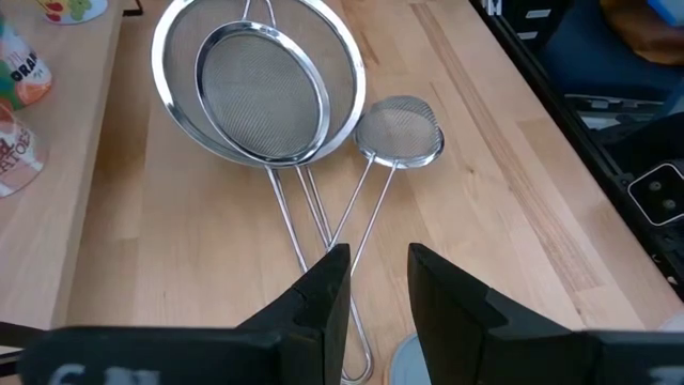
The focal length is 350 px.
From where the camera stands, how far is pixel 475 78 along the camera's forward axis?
1.338 ft

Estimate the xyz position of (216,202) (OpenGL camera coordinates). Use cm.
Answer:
(-11.1, -0.5, -29.9)

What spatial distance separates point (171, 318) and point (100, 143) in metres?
0.187

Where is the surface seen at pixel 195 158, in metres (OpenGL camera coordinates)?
(-0.140, 0.035, -0.321)

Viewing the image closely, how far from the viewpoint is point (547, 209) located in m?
0.317

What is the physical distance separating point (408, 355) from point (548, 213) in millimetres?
196

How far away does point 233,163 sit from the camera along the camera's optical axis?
0.321 meters

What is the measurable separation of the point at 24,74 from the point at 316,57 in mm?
235

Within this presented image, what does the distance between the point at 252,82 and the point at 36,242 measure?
0.185m

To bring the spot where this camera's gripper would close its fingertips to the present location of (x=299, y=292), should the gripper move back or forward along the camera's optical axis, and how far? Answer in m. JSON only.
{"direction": "back", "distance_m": 0.038}

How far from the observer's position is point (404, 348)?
8.64 inches

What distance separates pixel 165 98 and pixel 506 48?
41.1 cm

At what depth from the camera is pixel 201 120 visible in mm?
270

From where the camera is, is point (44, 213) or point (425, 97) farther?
point (425, 97)

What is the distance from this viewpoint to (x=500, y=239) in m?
0.298

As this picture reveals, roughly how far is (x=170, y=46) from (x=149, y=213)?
0.454 ft

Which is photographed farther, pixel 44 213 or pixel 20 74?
pixel 20 74

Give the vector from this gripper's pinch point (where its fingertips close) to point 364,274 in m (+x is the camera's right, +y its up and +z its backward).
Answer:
(0.006, -0.042, -0.164)

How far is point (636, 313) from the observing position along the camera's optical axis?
0.271 meters

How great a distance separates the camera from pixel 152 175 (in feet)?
1.010

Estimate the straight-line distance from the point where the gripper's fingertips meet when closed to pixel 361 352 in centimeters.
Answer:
16.1

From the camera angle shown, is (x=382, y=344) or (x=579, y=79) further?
(x=579, y=79)

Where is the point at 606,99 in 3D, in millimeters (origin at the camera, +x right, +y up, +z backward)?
(668, 247, -875)

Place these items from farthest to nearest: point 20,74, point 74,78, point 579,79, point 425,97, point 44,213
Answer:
point 579,79
point 425,97
point 74,78
point 20,74
point 44,213

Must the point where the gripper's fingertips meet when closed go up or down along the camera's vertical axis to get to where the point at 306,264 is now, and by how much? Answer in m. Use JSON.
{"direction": "down", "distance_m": 0.035}

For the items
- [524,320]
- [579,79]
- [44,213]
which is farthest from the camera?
[579,79]

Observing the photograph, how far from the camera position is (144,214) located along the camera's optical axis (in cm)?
28.8
